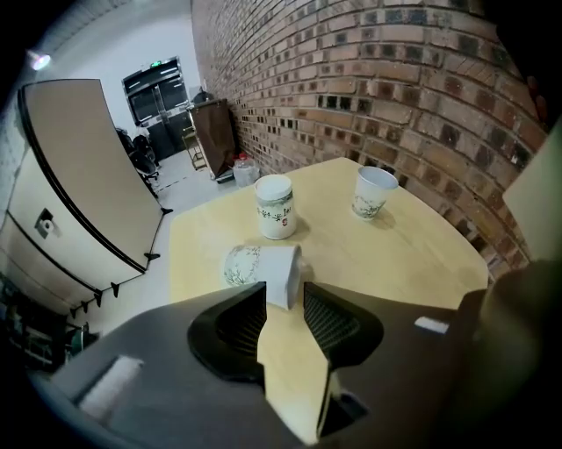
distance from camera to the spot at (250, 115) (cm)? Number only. 96.7
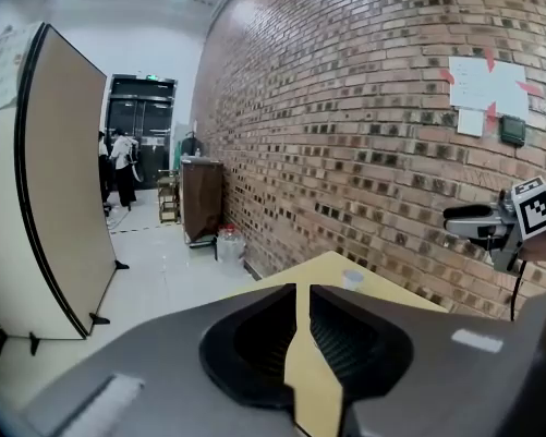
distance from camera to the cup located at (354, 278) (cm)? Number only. 51.1
